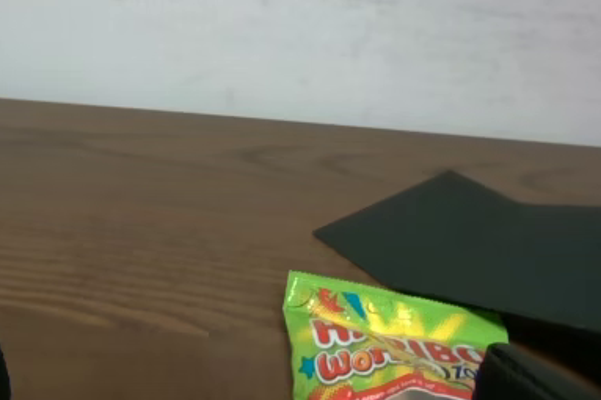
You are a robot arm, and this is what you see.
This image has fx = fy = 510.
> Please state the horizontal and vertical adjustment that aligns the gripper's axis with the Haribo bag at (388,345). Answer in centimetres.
8.4 cm to the right, 12.8 cm down
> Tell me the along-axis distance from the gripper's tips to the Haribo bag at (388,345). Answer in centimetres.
14.2 cm
